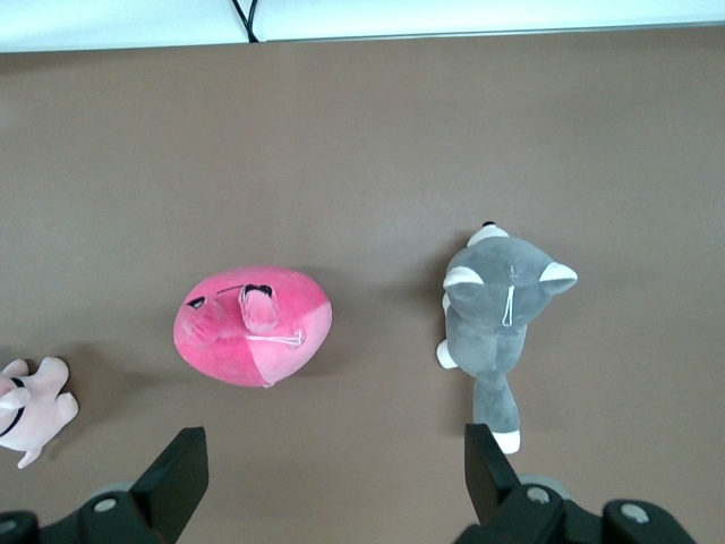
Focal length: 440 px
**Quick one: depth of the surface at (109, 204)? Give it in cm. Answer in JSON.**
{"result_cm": 61.8}

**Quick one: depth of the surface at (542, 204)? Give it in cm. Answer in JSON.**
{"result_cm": 61.0}

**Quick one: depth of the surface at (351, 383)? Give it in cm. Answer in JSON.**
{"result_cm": 62.4}

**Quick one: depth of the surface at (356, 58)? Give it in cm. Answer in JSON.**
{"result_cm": 60.7}

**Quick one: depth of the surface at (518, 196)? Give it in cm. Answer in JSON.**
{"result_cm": 61.0}

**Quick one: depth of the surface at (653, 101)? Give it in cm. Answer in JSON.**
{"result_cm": 60.3}

